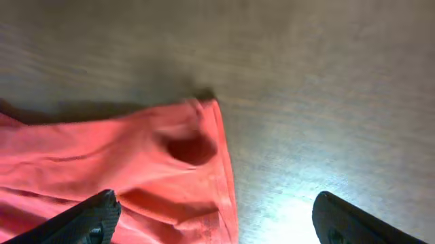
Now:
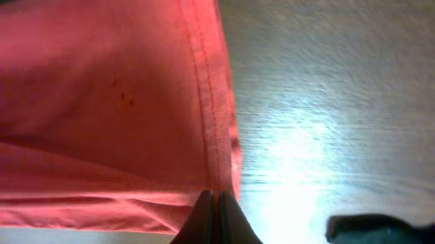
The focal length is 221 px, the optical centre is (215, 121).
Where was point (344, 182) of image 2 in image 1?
out of view
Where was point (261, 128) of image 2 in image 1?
[257, 231]
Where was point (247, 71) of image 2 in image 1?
[251, 187]
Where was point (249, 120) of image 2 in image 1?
[248, 223]
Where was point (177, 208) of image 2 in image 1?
out of view
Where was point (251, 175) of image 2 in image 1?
out of view
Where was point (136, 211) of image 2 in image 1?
out of view
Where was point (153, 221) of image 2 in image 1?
out of view
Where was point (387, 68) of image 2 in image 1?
[360, 208]
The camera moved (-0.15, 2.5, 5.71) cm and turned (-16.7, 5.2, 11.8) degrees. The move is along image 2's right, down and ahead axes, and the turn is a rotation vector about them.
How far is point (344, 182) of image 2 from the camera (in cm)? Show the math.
Same point in image 1: out of view, so can't triangulate
Depth by eye ~ 19.0 cm
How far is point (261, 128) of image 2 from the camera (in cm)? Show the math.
Same point in image 1: (257, 231)
Lens distortion: small
Corrected for the turn = (257, 231) rotated by (16.7, -5.2, -11.8) degrees = (247, 151)
Shift in y = 151 - 128 = 23 px
Pixels from centre = 151 - 121 = 30 px
Depth = (focal length * move down - pixels from centre * move ahead) / shift = (221 * 2.5 - 30 * 5.71) / 23 = (552.5 - 171.3) / 23 = 381.2 / 23 = 16.6 cm
